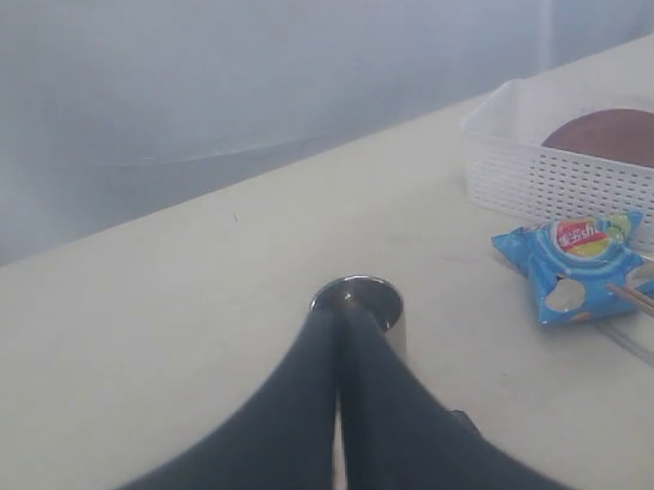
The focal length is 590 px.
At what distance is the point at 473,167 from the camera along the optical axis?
0.585m

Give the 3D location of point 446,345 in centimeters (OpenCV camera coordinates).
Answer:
(9.5, 8.0, 47.5)

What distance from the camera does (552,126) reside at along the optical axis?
67.3cm

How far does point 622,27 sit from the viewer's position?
1.216 meters

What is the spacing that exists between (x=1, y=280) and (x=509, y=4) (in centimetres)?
88.1

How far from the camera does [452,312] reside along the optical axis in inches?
19.81

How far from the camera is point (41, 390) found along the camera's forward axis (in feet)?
1.634

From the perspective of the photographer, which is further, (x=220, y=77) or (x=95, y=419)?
(x=220, y=77)

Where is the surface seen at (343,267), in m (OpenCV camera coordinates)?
(0.016, 0.021, 0.573)

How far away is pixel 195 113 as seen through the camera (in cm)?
81.7

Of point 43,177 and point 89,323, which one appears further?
point 43,177

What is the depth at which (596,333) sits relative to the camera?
1.531 ft

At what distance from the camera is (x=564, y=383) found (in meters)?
0.434

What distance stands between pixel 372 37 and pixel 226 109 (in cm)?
25.4

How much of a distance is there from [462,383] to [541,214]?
0.210 metres

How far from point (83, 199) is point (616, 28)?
1.088 metres

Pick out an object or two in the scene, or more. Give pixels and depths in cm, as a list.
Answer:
- blue snack bag [586,257]: 44.4 cm

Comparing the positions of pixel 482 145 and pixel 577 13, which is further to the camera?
pixel 577 13
